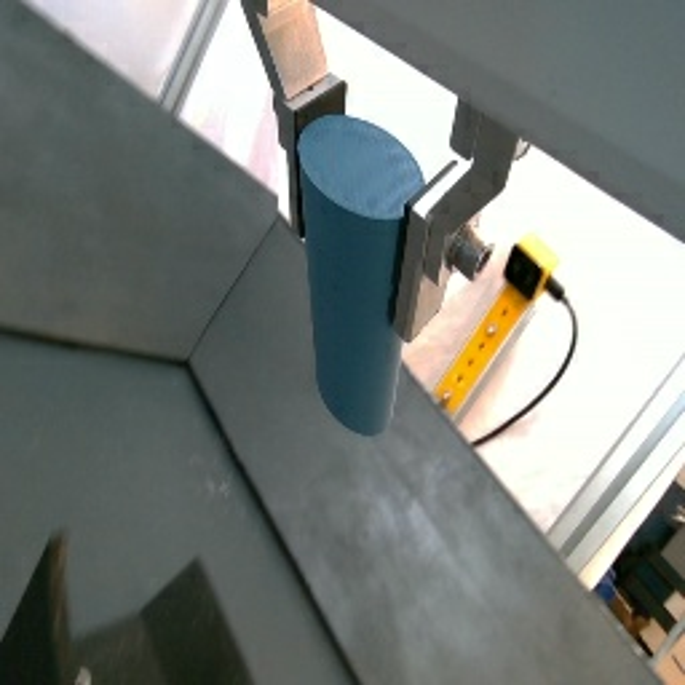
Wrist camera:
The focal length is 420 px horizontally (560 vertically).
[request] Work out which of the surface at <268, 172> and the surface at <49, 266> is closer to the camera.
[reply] the surface at <49, 266>
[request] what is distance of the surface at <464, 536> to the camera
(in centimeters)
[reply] 39.5 cm
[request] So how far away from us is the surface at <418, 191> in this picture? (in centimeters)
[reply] 10.9 cm
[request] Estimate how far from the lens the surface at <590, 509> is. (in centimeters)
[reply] 43.1 cm
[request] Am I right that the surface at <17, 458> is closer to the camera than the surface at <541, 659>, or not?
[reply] yes
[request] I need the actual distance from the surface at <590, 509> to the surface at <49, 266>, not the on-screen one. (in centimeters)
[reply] 54.4 cm
